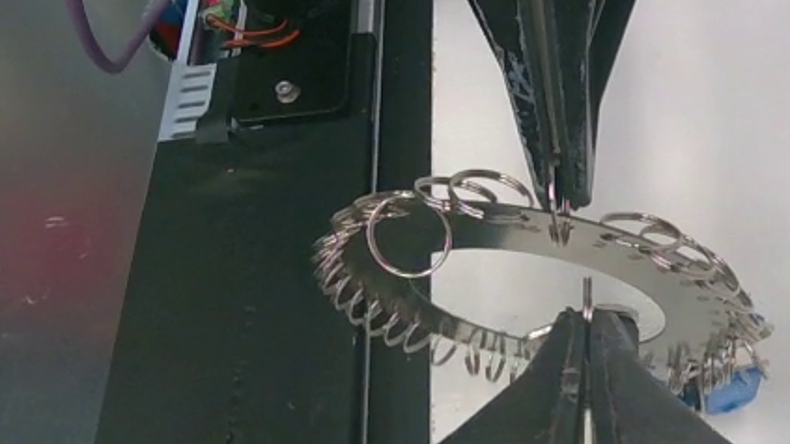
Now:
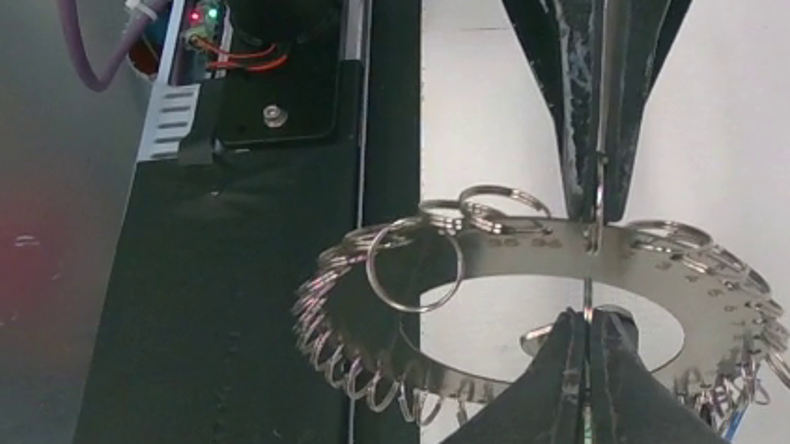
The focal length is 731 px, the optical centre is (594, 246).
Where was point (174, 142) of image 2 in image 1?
[192, 122]
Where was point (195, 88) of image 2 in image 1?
[212, 67]
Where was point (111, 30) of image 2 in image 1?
[131, 13]
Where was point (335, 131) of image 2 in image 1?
[346, 105]
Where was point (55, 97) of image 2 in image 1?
[81, 82]
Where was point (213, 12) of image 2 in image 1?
out of view
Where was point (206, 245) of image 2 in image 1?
[223, 222]
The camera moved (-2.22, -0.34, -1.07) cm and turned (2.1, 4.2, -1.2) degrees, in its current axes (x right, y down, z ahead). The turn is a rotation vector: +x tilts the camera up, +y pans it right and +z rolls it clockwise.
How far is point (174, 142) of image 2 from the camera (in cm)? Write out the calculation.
Same point in image 1: (192, 122)
Lens distortion: small
With the camera's turn undone = (192, 122) rotated by (-2.1, -4.2, 1.2) degrees = (124, 135)
Parallax in x = 124 - 174 = -50 px
Pixels from centre = 124 - 594 = -470 px
Depth = (focal length * move right - pixels from centre * move ahead) / parallax = (731 * (-2.22) - (-470) * (-1.07)) / (-50) = (-1622.82 - 502.9) / (-50) = -2125.72 / (-50) = 42.5 cm
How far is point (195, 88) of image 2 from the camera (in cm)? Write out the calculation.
Same point in image 1: (212, 67)
Lens distortion: small
With the camera's turn undone = (212, 67) rotated by (-2.1, -4.2, 1.2) degrees = (148, 79)
Parallax in x = 148 - 195 = -47 px
Pixels from centre = 148 - 594 = -446 px
Depth = (focal length * move right - pixels from centre * move ahead) / parallax = (731 * (-2.22) - (-446) * (-1.07)) / (-47) = (-1622.82 - 477.22) / (-47) = -2100.04 / (-47) = 44.7 cm
